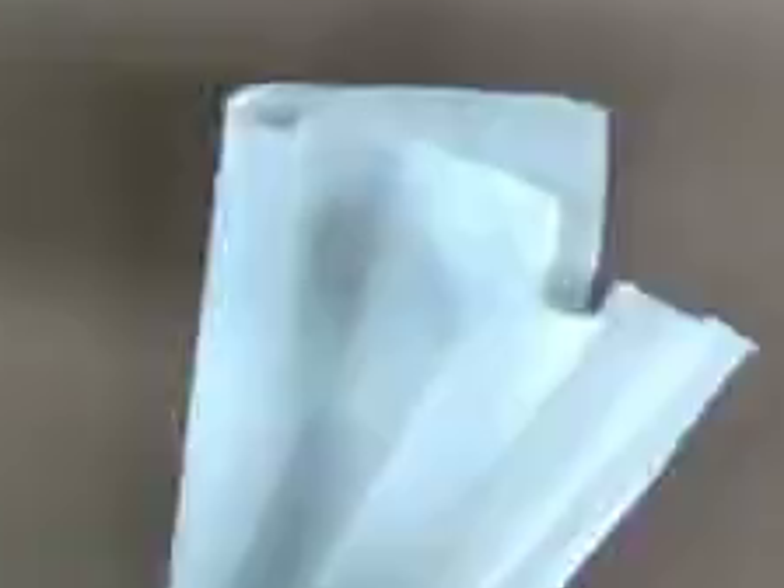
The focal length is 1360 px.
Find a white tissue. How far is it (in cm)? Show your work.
Pixel: (421, 432)
Opposite edges: (186, 452), (627, 507)
Size in the image = √((627 − 186)² + (507 − 452)²) = 444 px
Physical size ≈ 4.9 cm
Depth = focal length × physical size / size in the image = 1360 × 4.9 / 444 = 15.0 cm
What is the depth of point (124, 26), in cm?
14.4
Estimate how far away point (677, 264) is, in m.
0.156
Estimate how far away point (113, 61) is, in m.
0.145
